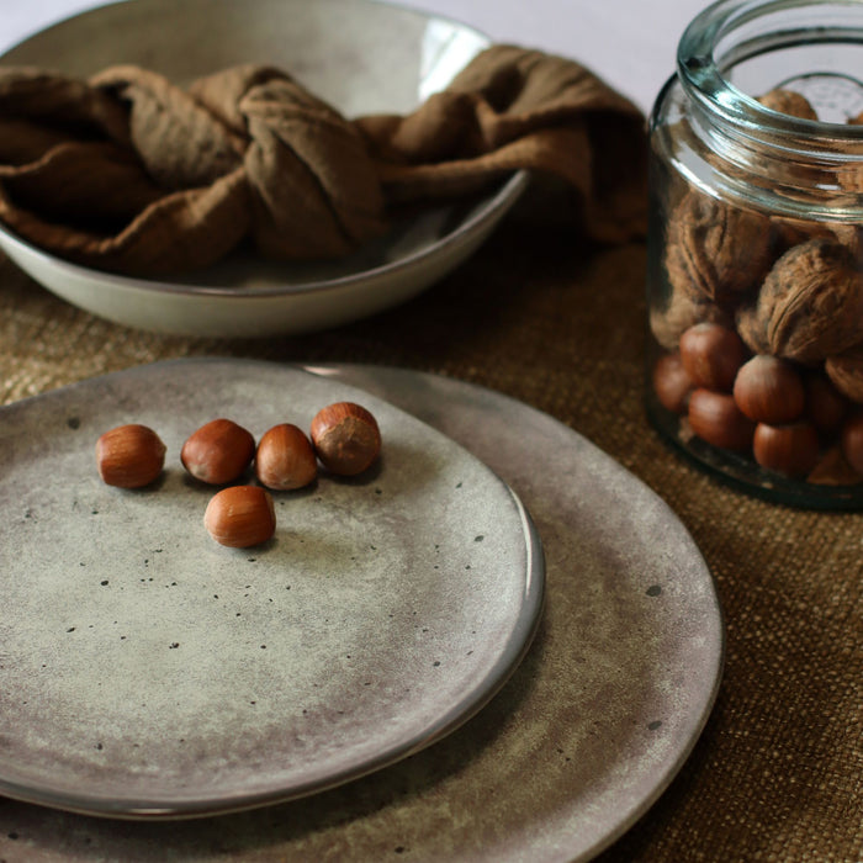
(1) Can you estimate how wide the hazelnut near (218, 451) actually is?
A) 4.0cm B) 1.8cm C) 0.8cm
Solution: B)
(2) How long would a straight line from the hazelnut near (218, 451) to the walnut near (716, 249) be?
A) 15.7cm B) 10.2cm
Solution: A)
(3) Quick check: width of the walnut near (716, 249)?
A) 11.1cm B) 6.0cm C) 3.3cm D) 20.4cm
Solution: C)
